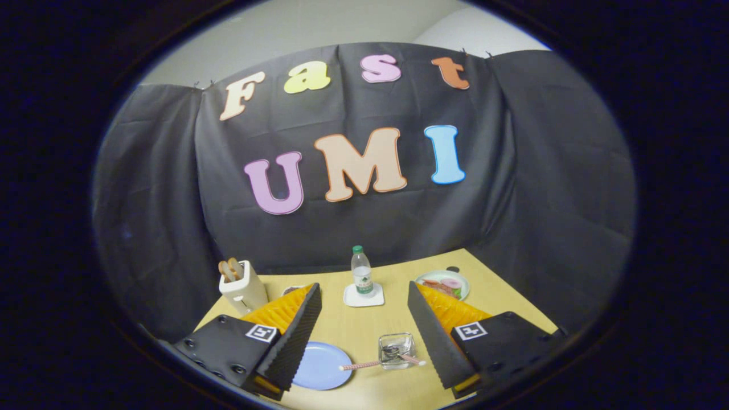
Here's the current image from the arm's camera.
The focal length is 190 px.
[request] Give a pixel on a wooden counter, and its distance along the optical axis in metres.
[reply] 353,319, 0.489 metres
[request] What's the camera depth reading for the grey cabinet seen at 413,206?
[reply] not found
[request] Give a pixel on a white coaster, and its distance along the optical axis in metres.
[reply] 363,296, 0.581 metres
